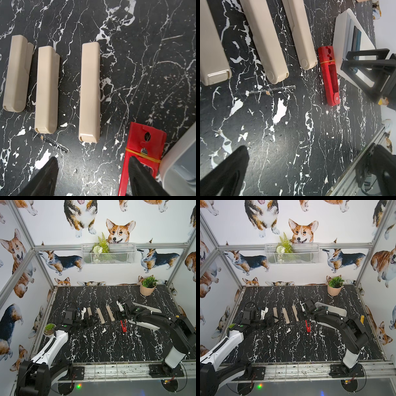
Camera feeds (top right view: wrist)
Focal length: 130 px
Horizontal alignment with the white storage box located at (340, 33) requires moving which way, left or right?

right

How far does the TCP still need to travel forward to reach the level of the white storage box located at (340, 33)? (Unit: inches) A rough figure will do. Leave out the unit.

12

